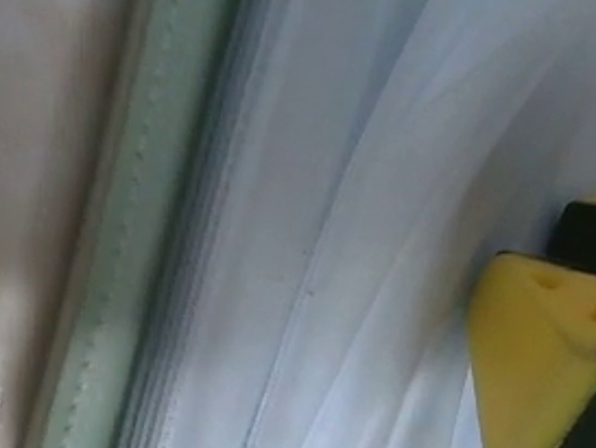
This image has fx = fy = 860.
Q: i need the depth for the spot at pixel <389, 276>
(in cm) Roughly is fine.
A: 14 cm
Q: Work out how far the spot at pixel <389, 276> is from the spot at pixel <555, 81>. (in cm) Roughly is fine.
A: 5 cm
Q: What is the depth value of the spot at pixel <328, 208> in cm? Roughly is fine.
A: 13 cm
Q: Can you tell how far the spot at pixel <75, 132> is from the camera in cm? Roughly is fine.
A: 10 cm
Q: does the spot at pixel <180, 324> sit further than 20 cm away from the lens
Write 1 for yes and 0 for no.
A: 0
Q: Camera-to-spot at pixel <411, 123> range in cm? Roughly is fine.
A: 13 cm
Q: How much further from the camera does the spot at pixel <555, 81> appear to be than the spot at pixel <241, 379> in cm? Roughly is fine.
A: 3 cm
